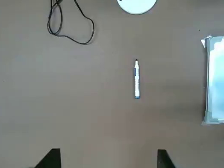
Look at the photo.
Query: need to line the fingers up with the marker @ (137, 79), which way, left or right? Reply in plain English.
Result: The marker @ (137, 79) lies to the gripper's right.
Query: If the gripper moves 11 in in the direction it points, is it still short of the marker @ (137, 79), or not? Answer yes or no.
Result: Yes.
